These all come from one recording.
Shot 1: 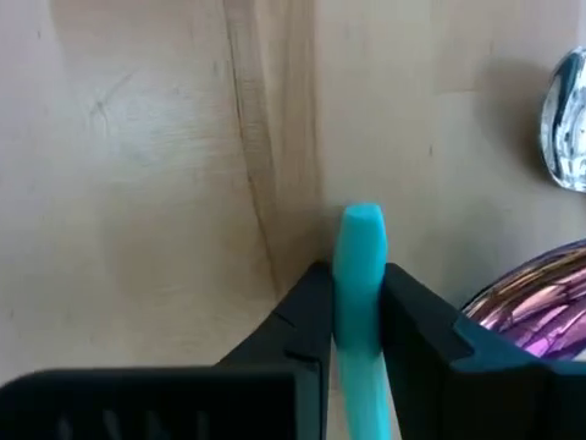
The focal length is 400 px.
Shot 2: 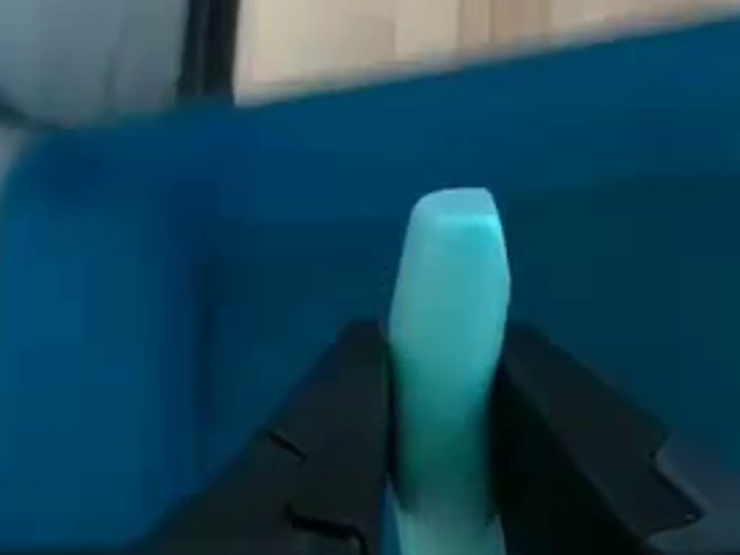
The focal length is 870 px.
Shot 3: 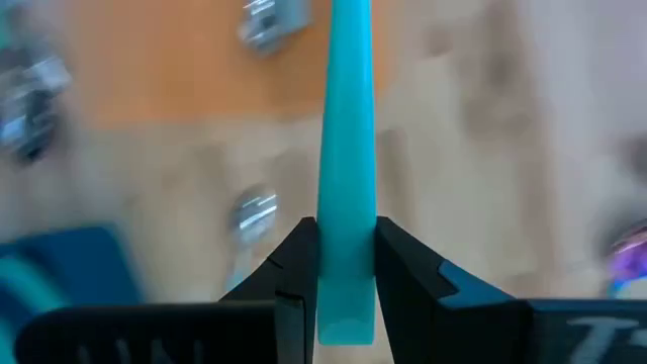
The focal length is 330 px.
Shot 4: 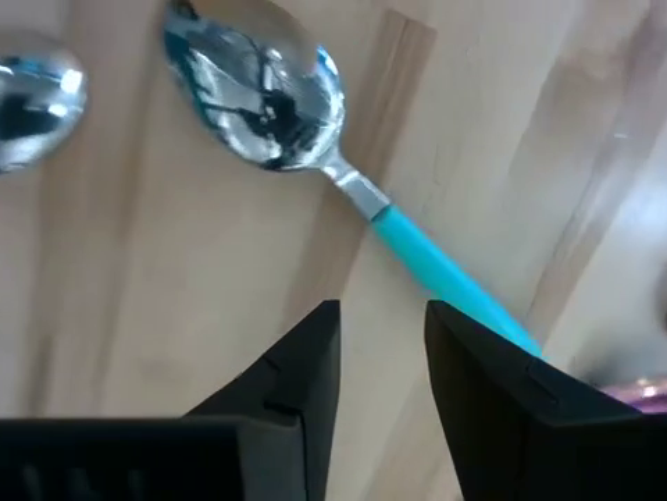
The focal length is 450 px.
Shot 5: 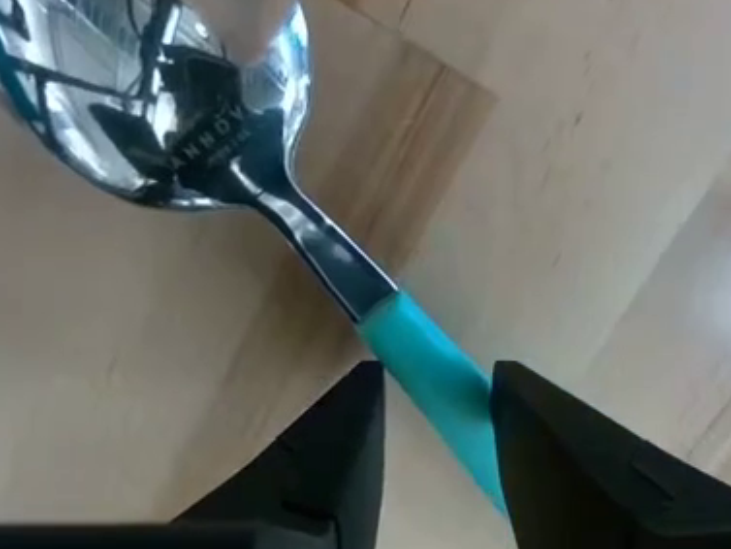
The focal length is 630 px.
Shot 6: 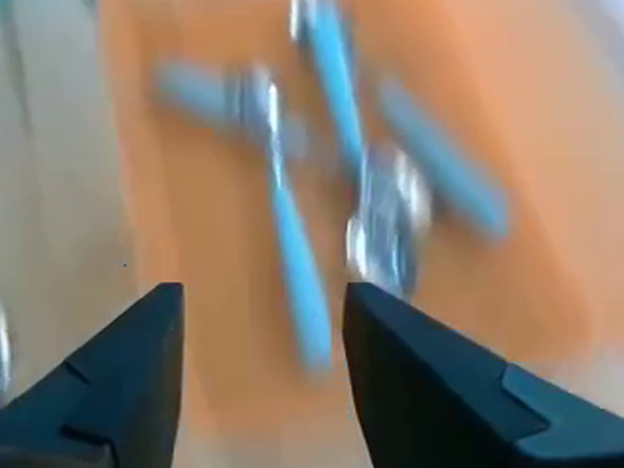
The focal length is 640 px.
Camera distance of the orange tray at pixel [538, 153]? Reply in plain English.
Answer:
Measured from the camera, the orange tray at pixel [538, 153] is 31.9 cm away.
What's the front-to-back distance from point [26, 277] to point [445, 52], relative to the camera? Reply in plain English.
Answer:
The depth of point [445, 52] minus the depth of point [26, 277] comes out to 5.8 cm.
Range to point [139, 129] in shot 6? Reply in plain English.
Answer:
The camera sees point [139, 129] in shot 6 at a depth of 31.7 cm.
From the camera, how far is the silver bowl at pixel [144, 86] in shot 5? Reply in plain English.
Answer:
Along the camera's viewing axis, the silver bowl at pixel [144, 86] in shot 5 is 8.4 cm out.
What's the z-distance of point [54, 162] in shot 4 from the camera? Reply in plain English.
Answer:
Point [54, 162] in shot 4 has a depth from the camera of 13.0 cm.
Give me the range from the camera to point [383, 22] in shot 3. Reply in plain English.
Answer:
The camera is separated from point [383, 22] in shot 3 by 23.9 cm.
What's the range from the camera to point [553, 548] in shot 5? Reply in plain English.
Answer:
Along the camera's viewing axis, point [553, 548] in shot 5 is 7.9 cm out.
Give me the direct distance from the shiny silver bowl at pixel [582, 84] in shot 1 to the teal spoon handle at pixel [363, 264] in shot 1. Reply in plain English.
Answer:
Measured point to point, the shiny silver bowl at pixel [582, 84] in shot 1 and the teal spoon handle at pixel [363, 264] in shot 1 are 7.3 cm apart.
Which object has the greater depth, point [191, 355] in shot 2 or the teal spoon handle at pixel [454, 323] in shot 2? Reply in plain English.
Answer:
Between point [191, 355] in shot 2 and the teal spoon handle at pixel [454, 323] in shot 2, the greater distance from the camera belongs to point [191, 355] in shot 2.
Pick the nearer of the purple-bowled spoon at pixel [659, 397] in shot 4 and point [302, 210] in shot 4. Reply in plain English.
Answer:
Between the purple-bowled spoon at pixel [659, 397] in shot 4 and point [302, 210] in shot 4, the one closer to the camera is point [302, 210] in shot 4.
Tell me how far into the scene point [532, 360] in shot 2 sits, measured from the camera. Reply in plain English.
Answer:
The distance from the camera to point [532, 360] in shot 2 is 9.4 cm.
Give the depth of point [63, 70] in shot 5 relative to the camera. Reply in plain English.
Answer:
The camera sees point [63, 70] in shot 5 at a depth of 8.2 cm.
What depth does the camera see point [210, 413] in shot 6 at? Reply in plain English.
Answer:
The camera depth at point [210, 413] in shot 6 is 26.5 cm.
